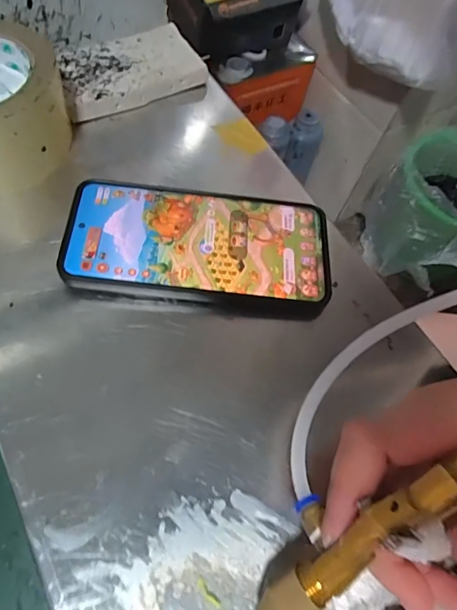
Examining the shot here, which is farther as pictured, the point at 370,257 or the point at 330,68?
the point at 370,257

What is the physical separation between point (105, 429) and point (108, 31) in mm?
310

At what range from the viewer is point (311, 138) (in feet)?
3.42

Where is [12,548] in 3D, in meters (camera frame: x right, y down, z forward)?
(-0.109, 0.122, 0.215)

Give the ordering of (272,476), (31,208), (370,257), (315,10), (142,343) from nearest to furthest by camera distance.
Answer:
1. (272,476)
2. (142,343)
3. (31,208)
4. (315,10)
5. (370,257)

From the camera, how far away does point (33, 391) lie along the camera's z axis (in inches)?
9.05

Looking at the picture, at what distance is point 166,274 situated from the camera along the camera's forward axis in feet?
0.86

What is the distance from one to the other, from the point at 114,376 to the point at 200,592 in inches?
4.35

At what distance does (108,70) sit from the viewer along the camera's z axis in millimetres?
341

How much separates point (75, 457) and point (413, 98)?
3.329 ft

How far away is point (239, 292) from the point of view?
0.27m

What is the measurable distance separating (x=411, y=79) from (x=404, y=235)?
0.31 meters

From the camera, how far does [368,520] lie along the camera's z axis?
16.5 cm

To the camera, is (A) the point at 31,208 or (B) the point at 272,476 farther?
(A) the point at 31,208

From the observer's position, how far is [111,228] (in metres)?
0.27

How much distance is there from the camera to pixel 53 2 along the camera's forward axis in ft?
1.03

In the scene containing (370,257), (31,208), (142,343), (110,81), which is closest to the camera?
(142,343)

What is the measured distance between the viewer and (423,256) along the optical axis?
0.96 m

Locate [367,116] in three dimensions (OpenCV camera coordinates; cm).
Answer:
(28.4, -39.6, 97.2)

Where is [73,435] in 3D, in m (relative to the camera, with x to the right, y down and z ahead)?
(-0.081, 0.067, 0.223)

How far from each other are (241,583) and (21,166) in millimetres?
271

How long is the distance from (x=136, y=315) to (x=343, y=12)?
819 millimetres

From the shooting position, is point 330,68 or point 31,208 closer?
point 31,208
